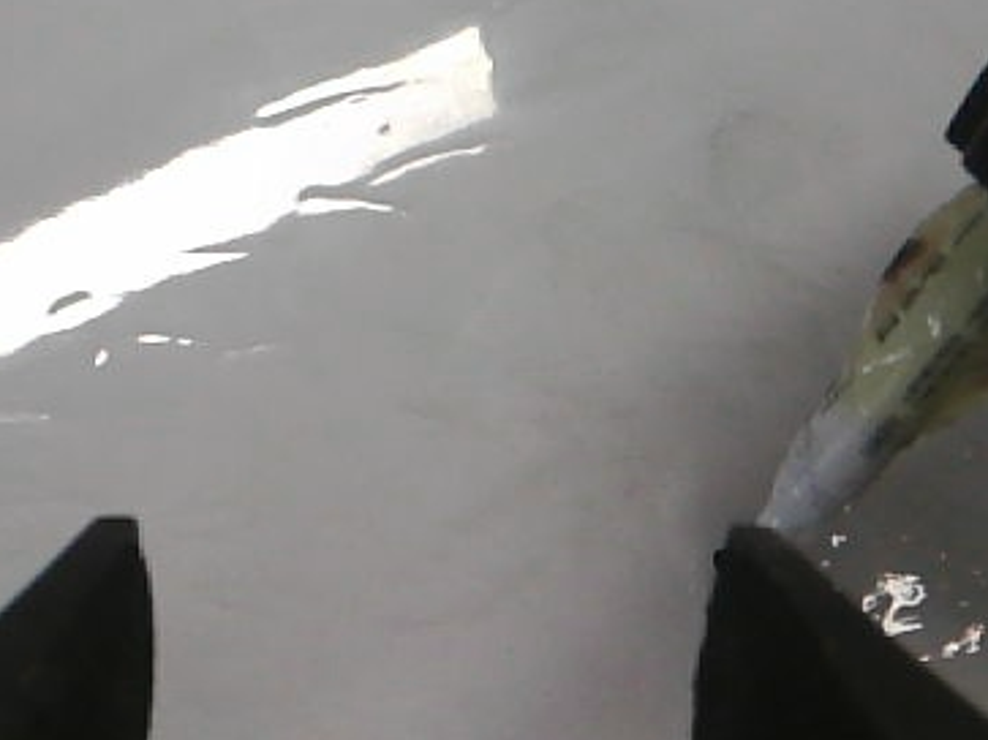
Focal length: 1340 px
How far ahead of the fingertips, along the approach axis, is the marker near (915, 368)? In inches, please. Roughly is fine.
about 4 inches
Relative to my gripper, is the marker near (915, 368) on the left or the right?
right
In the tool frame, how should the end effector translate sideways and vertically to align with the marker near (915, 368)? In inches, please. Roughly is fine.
right 3 inches, down 1 inch
